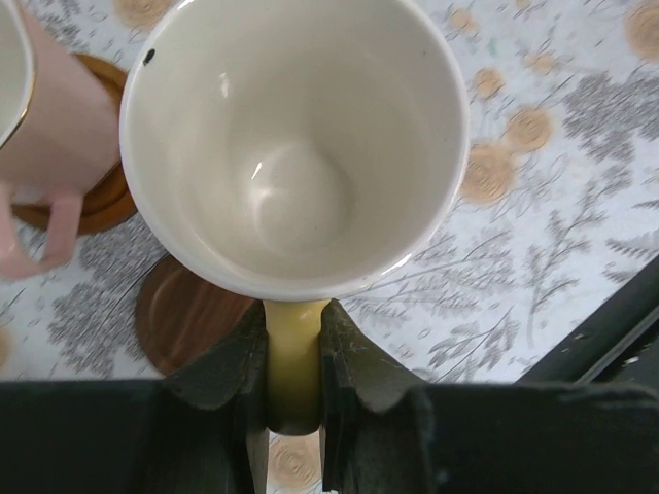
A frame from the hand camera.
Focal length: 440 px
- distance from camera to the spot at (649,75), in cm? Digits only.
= 29.3
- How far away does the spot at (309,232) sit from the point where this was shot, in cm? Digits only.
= 14.5
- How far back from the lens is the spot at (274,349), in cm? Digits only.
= 10.1
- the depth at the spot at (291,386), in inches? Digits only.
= 4.1
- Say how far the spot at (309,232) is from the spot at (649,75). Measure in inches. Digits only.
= 11.0
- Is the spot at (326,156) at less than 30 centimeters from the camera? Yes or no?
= Yes
